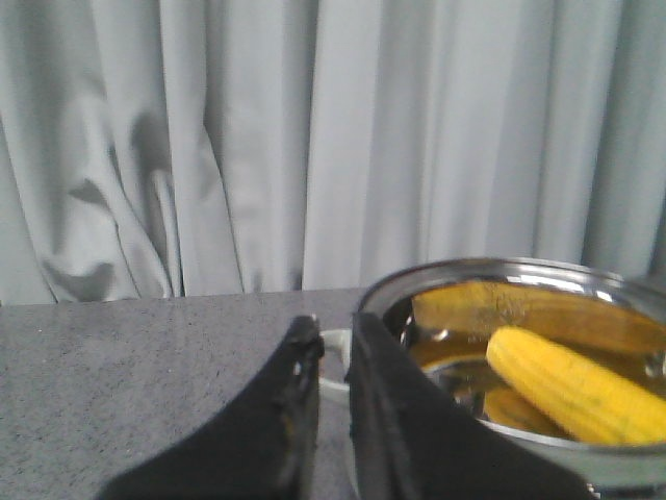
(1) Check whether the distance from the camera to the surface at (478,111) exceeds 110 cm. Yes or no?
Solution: no
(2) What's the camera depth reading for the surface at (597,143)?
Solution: approx. 69.0 cm
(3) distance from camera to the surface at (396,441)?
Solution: approx. 6.4 cm
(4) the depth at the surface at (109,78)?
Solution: approx. 62.0 cm
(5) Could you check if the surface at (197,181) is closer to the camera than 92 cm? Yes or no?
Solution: yes
